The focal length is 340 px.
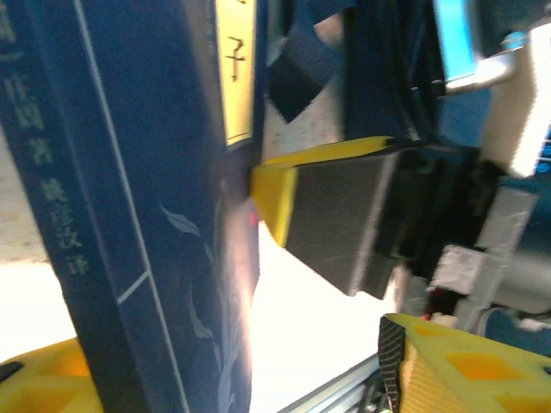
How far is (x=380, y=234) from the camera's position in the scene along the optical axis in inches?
5.20

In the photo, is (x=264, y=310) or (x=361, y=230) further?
(x=264, y=310)

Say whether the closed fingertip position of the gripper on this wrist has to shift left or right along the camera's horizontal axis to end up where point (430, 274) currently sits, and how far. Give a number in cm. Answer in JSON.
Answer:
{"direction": "right", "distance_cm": 5.7}

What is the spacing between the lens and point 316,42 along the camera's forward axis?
0.530 feet

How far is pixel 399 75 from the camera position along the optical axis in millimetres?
212

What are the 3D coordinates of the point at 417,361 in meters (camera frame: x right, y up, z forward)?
(0.030, -0.032, 0.069)

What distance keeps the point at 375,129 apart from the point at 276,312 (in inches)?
5.49

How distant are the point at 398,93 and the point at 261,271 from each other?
0.143 metres

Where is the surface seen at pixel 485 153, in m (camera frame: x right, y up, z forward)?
(0.081, 0.020, 0.127)

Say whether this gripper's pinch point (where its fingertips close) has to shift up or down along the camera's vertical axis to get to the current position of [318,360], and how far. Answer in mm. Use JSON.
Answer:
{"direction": "down", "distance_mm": 101}

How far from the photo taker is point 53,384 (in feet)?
0.195

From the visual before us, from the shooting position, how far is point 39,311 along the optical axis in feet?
0.374

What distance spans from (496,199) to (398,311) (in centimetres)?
5.8

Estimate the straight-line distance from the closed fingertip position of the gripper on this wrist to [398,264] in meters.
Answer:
0.066

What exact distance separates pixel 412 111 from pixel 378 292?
13.7 cm

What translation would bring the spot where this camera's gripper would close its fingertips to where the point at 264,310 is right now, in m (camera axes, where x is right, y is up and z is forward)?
(-0.007, -0.030, 0.118)

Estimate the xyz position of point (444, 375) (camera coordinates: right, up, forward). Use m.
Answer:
(0.031, -0.030, 0.060)

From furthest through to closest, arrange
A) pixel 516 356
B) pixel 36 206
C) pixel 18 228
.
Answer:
1. pixel 18 228
2. pixel 516 356
3. pixel 36 206

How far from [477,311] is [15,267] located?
15.9cm

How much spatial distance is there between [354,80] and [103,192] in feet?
0.652

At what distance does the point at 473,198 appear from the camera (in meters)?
0.117

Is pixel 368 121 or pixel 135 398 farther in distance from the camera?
pixel 368 121

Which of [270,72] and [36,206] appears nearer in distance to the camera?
[36,206]

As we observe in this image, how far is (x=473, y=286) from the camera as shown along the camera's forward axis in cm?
12.0

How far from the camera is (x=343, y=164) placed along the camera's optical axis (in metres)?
0.126

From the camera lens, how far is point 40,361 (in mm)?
65

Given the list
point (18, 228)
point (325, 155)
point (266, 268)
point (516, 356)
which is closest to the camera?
point (516, 356)
